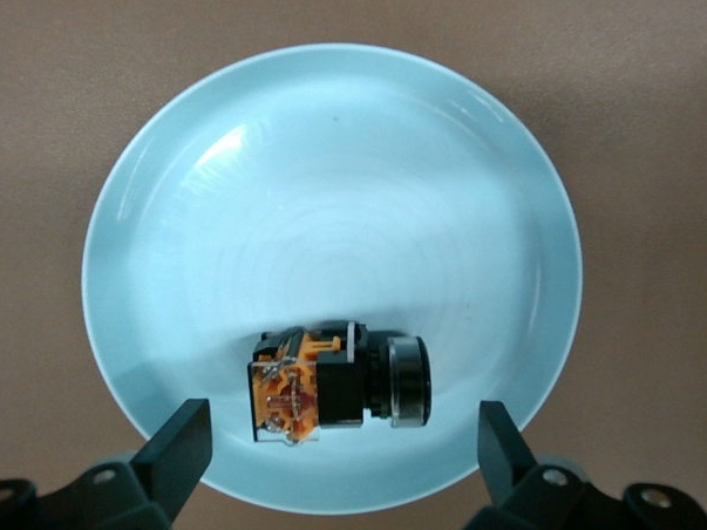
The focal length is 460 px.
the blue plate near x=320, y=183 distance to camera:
17 cm
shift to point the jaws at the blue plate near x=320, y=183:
1 cm left / 9 cm up
